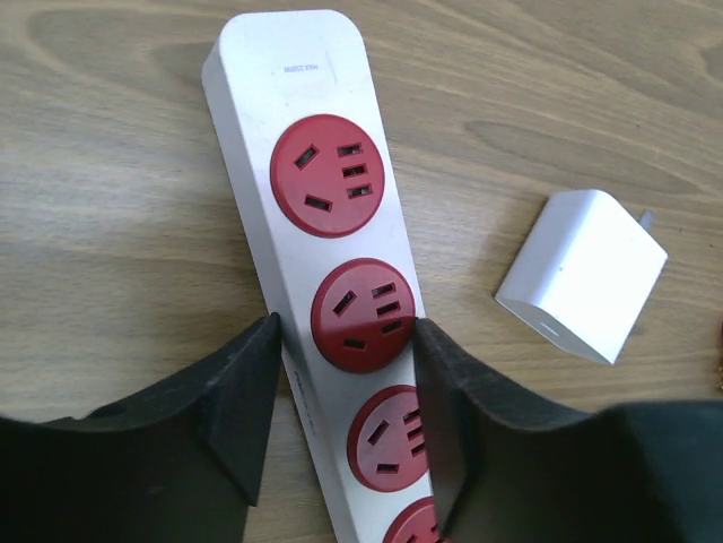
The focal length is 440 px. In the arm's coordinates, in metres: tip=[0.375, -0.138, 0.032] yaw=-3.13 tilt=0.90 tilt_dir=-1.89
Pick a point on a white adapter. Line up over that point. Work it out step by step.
White adapter: at (583, 274)
Where the gripper would land: (347, 326)
Gap right in the image ~ 0.097 m
Gap up in the image ~ 0.016 m
Image right, in the arm's axes = (cos(yaw), sin(yaw)) = (cos(-3.13), sin(-3.13)) = (-1.000, -0.012)
Image up, in the arm's axes = (-sin(yaw), cos(yaw)) = (0.012, -1.000)
Move = gap right * image right + gap up * image up = 0.097 * (-1.000, -0.012) + 0.016 * (0.012, -1.000) = (-0.097, -0.017) m
Target = tip + move = (0.375, -0.138) + (-0.097, -0.017) = (0.278, -0.155) m
Length of the move = sqrt((-0.097)**2 + (-0.017)**2) = 0.098 m
Already lined up (within 0.02 m)? 0.098 >= 0.02, so no
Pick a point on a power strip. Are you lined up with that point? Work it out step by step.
Power strip: at (287, 74)
Where the gripper would land: (347, 326)
Gap right in the image ~ -0.022 m
Gap up in the image ~ 0.074 m
Image right, in the arm's axes = (cos(yaw), sin(yaw)) = (cos(-3.13), sin(-3.13)) = (-1.000, -0.012)
Image up, in the arm's axes = (-sin(yaw), cos(yaw)) = (0.012, -1.000)
Move = gap right * image right + gap up * image up = -0.022 * (-1.000, -0.012) + 0.074 * (0.012, -1.000) = (0.023, -0.074) m
Target = tip + move = (0.375, -0.138) + (0.023, -0.074) = (0.398, -0.212) m
Length of the move = sqrt(0.023**2 + (-0.074)**2) = 0.077 m
Lined up (within 0.02 m)? 0.077 >= 0.02, so no
